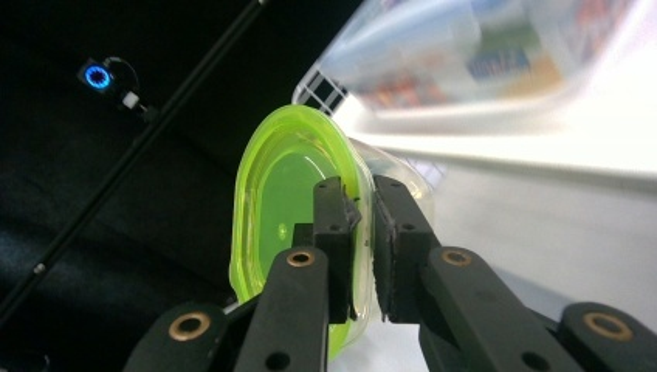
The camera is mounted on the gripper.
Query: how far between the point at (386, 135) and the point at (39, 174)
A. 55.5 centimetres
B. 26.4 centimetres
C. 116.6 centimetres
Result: C.
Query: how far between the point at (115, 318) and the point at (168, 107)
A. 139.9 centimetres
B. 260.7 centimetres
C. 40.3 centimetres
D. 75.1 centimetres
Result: D.
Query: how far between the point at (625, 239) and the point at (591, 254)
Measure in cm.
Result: 2.6 centimetres
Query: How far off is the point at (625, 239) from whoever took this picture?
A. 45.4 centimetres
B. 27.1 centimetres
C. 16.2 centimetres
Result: B.
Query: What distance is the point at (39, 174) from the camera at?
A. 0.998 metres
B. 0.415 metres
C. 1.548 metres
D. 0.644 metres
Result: A.
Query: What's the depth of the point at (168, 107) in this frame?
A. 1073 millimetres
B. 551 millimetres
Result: A.
